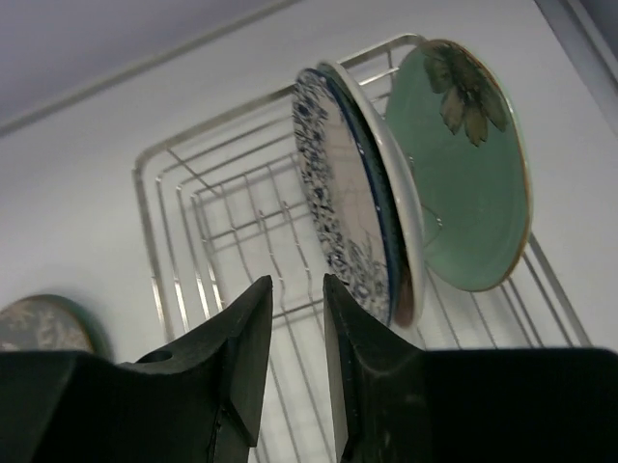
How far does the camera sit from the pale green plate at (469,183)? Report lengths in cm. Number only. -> 28.1
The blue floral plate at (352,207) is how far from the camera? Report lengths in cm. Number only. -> 31.9
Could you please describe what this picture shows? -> A black two-fingered gripper is held above a wire rack on a white surface, with several plates standing upright in it.
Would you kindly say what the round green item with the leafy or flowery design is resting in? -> It is resting in the wire rack.
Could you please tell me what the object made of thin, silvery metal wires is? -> It is a wire dish rack.
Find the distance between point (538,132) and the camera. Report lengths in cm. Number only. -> 40.0
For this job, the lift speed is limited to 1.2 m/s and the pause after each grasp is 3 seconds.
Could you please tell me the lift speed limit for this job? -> 1.2 m/s
